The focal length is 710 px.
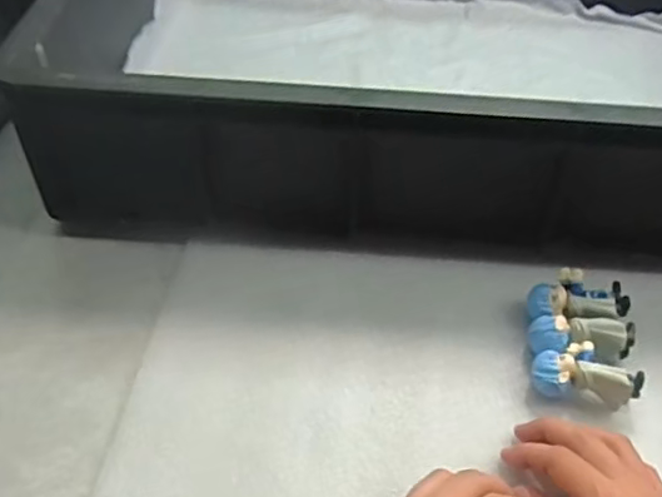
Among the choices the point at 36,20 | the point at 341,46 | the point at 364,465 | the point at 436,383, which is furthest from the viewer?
the point at 341,46

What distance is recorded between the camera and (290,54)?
0.708 meters

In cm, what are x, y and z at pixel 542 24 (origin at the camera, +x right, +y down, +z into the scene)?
(21.9, -22.8, 75.3)

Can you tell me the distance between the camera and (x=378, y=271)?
19.81 inches

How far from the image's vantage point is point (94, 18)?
567 millimetres

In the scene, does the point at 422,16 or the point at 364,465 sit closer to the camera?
the point at 364,465

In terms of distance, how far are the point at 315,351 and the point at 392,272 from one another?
8.7 centimetres

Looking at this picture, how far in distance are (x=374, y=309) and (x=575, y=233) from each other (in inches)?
5.86

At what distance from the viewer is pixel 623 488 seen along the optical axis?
33.5cm

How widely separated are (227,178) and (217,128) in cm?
4.0

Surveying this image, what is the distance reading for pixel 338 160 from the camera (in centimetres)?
46.9

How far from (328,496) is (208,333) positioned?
13.7 centimetres

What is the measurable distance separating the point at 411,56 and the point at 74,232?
0.357 m

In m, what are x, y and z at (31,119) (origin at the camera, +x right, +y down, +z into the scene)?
(-0.187, -0.079, 0.468)

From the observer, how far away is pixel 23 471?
39.6 cm

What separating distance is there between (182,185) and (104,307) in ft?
0.317

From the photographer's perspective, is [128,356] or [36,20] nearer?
[128,356]

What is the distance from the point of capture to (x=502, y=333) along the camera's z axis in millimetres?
467

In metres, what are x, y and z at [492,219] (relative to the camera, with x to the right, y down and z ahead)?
(0.113, -0.019, 0.498)

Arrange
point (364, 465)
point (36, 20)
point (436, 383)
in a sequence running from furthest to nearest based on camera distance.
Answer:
1. point (36, 20)
2. point (436, 383)
3. point (364, 465)

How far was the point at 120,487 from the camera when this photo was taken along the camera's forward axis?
0.386 metres

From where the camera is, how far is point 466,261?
50.9cm

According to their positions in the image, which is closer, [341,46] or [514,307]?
[514,307]
